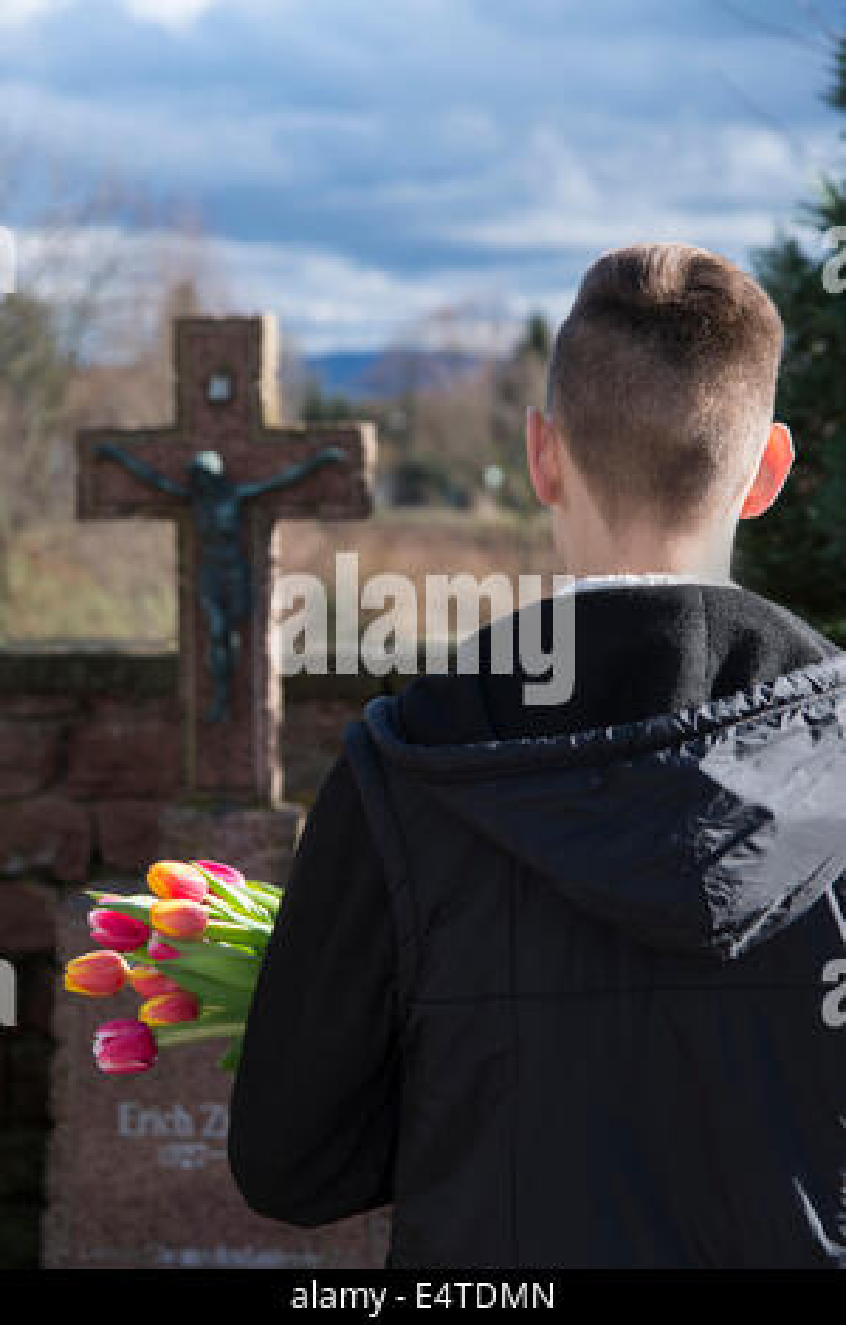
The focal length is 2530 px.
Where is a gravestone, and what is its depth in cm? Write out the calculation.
Pixel: (224, 802)
Edges: (156, 1258), (241, 319)
Size in the image = sqrt((241 - 156)^2 + (1258 - 319)^2) = 943 px
True size ≈ 116.8 cm
Depth = focal length * true size / size in the image = 2530 * 116.8 / 943 = 313.4 cm
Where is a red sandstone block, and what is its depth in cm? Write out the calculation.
Pixel: (125, 759)
Edges: (69, 762), (179, 756)
Size in the image = sqrt((179 - 69)^2 + (762 - 756)^2) = 110 px
True size ≈ 14.9 cm
Depth = focal length * true size / size in the image = 2530 * 14.9 / 110 = 342.7 cm
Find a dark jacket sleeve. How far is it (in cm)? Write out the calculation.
Pixel: (320, 1030)
Edges: (303, 1222), (342, 759)
Size in the image = sqrt((342 - 303)^2 + (1222 - 759)^2) = 465 px
True size ≈ 32.7 cm
Depth = focal length * true size / size in the image = 2530 * 32.7 / 465 = 177.9 cm
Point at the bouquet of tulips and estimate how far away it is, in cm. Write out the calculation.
Pixel: (176, 959)
Edges: (97, 1064), (241, 875)
Size in the image = sqrt((241 - 97)^2 + (1064 - 875)^2) = 238 px
True size ≈ 18.4 cm
Depth = focal length * true size / size in the image = 2530 * 18.4 / 238 = 195.6 cm
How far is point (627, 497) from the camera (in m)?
1.80
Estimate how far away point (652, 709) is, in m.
1.76
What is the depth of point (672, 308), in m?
1.80
